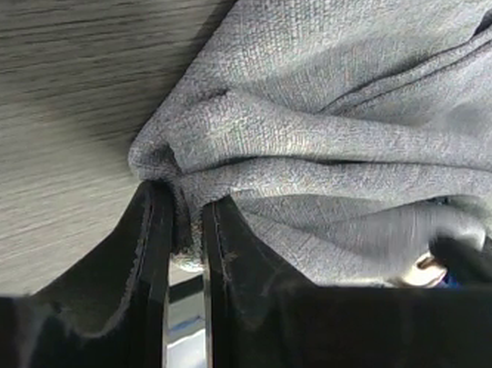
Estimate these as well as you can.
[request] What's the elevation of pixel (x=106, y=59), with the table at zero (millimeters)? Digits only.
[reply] 0
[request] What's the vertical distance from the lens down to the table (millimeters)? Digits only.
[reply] 63
